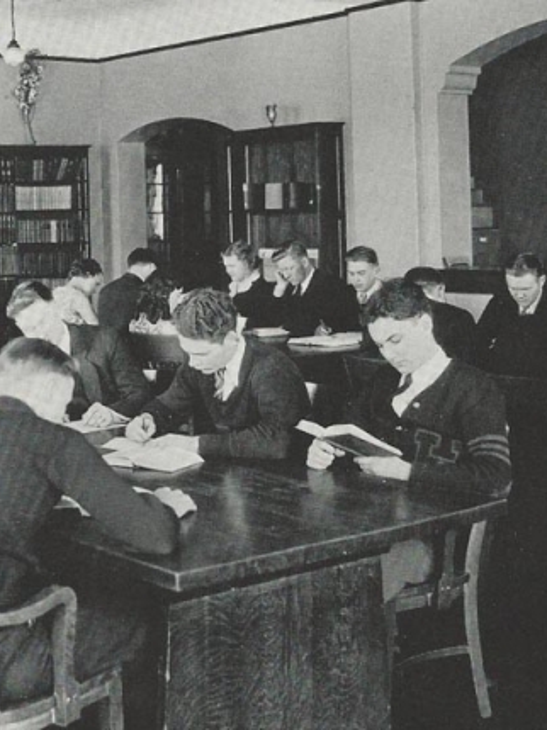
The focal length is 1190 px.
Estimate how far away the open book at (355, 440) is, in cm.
341.6
